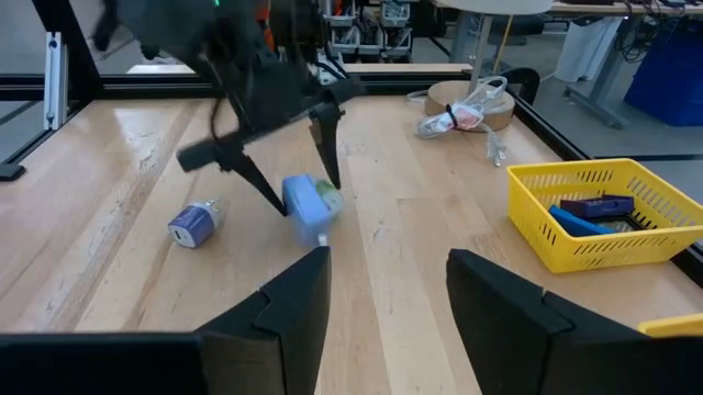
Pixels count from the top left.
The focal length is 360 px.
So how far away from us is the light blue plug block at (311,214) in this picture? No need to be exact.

I'd say 33 cm.

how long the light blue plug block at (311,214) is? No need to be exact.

Around 7 cm, longest side.

